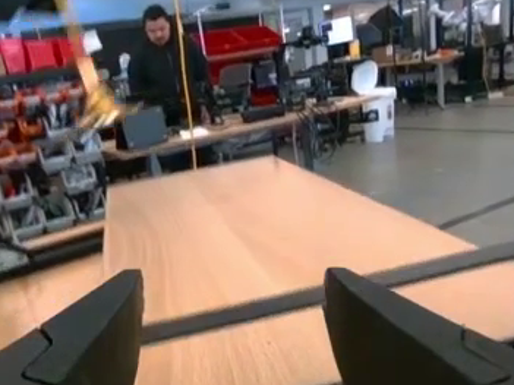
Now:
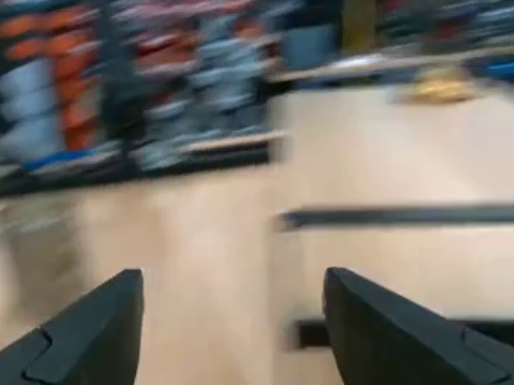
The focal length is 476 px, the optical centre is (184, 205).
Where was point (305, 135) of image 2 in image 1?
[121, 234]
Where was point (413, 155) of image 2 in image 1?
[210, 244]
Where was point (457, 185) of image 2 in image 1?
[241, 269]
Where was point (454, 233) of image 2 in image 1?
[235, 320]
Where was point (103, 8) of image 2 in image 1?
out of view
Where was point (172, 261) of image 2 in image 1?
hidden
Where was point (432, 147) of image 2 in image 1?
[226, 232]
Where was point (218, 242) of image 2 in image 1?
hidden
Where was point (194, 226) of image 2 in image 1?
hidden
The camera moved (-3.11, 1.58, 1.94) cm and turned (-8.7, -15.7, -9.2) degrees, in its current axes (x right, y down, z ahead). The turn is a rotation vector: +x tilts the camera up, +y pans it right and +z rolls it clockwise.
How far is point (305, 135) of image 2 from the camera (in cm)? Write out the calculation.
Match in image 1: (121, 234)
Lens distortion: small
Corrected for the turn = (121, 234) rotated by (8.7, 15.7, 9.2) degrees = (254, 161)
Shift in x = 254 − 305 = -51 px
Pixels from centre = 254 − 184 = 70 px
Depth = (focal length × move right − pixels from centre × move ahead) / shift = (476 × (-3.11) − 70 × 1.94) / (-51) = (-1480.36 − 135.8) / (-51) = -1616.16 / (-51) = 31.7 cm
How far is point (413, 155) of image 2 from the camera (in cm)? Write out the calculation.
Match in image 1: (210, 244)
Lens distortion: small
Corrected for the turn = (210, 244) rotated by (8.7, 15.7, 9.2) degrees = (345, 186)
Shift in x = 345 − 413 = -68 px
Pixels from centre = 345 − 184 = 161 px
Depth = (focal length × move right − pixels from centre × move ahead) / shift = (476 × (-3.11) − 161 × 1.94) / (-68) = (-1480.36 − 312.34) / (-68) = -1792.7 / (-68) = 26.4 cm
